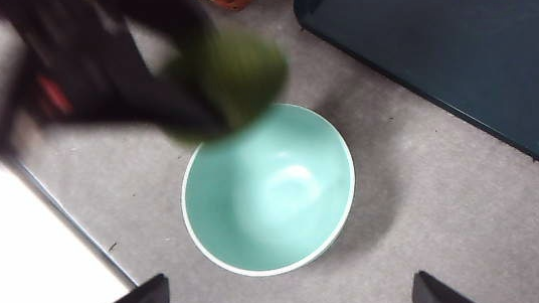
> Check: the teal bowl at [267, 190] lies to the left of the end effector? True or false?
true
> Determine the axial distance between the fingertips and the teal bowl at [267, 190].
0.220 metres
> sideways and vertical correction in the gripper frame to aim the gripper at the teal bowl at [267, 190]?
left by 0.018 metres, down by 0.064 metres
